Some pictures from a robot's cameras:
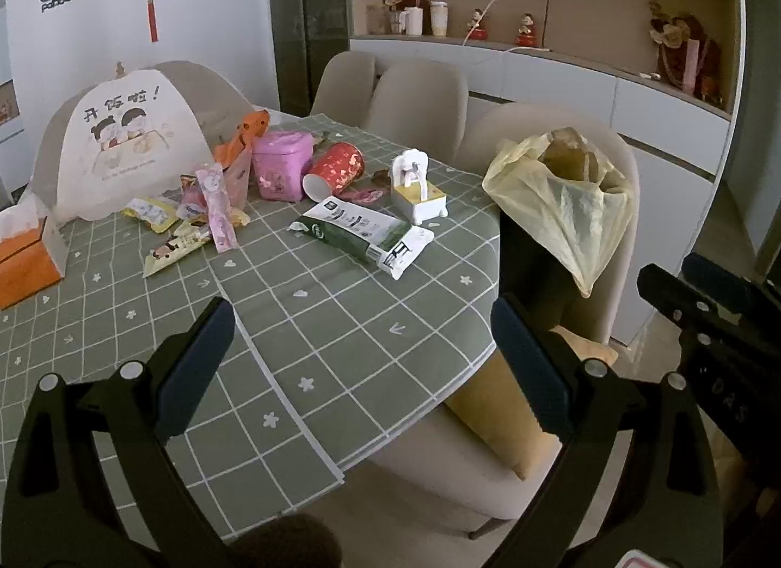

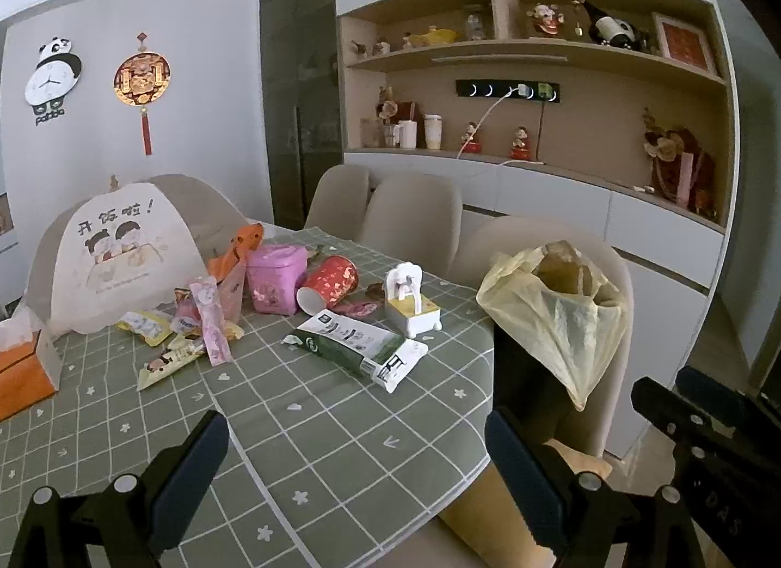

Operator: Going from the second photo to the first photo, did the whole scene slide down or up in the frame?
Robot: Up
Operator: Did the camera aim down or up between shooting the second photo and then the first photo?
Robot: Down
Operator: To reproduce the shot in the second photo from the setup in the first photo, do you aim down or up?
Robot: Up
